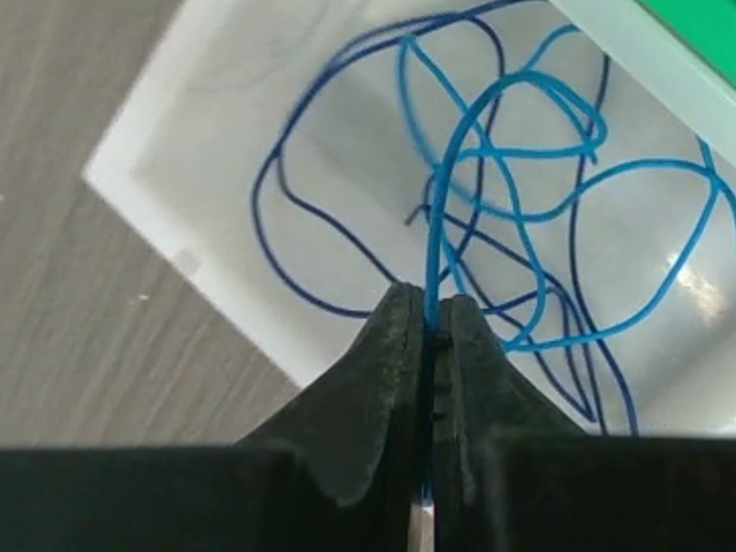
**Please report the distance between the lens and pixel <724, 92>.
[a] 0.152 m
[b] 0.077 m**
a

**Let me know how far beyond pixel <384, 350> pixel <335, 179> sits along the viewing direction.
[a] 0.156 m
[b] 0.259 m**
a

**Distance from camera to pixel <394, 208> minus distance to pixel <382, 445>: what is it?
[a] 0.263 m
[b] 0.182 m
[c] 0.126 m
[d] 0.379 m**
b

